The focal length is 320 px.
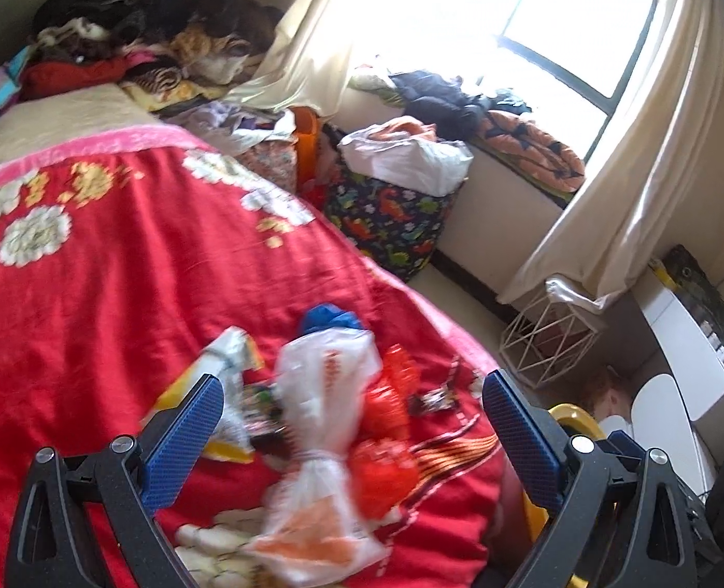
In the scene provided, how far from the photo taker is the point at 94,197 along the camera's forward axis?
0.960 feet

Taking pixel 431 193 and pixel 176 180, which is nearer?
pixel 176 180

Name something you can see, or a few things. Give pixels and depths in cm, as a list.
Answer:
- red blanket [90, 283]: 21.2 cm
- knotted white plastic bag [321, 428]: 18.2 cm

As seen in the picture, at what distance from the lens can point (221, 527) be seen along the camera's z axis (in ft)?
0.471

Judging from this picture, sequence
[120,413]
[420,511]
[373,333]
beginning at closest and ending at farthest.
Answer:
[120,413] < [420,511] < [373,333]

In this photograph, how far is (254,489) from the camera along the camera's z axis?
164 millimetres

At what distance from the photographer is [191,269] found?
28.3cm

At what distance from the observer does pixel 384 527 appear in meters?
0.182

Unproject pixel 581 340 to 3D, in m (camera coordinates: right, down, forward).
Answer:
(0.880, 0.185, 1.046)

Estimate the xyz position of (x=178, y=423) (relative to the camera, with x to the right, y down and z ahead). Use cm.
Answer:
(-5.2, 3.7, 7.4)

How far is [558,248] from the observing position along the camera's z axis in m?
1.127

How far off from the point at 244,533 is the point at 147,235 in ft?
0.936

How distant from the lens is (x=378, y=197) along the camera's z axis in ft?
3.717

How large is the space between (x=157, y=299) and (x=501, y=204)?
1440mm

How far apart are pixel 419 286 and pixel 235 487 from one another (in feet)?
4.385

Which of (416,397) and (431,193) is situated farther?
(431,193)

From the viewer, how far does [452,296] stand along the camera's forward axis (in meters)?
1.504

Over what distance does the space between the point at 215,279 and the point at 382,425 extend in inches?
8.00
